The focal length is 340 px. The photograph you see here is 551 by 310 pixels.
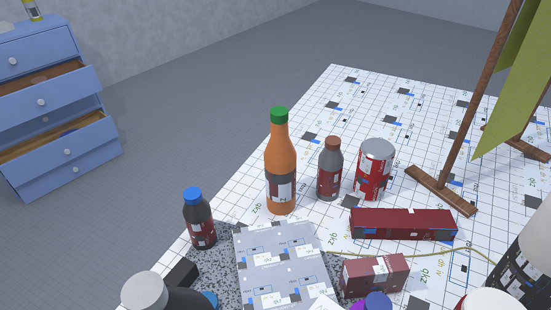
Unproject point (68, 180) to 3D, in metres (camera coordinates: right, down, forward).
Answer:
(-1.107, 0.137, 1.833)

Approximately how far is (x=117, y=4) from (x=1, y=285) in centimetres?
190.8

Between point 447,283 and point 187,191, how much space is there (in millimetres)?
459

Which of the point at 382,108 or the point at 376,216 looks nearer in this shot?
the point at 376,216

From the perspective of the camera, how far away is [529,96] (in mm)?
675

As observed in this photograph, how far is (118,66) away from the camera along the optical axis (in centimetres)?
264.3

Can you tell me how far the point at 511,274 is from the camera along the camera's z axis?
459 millimetres

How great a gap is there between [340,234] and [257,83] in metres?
2.102

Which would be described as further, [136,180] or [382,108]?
[136,180]

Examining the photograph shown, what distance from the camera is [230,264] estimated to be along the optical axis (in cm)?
60.8

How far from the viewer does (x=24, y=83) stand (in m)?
1.580

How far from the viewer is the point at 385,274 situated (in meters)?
0.518

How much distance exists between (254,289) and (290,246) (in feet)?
0.322

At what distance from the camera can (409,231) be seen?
619mm

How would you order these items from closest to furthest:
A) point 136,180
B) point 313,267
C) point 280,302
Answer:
point 280,302, point 313,267, point 136,180

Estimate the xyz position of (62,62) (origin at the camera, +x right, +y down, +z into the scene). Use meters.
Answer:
(-1.113, -0.483, 1.788)

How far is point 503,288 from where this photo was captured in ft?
1.564
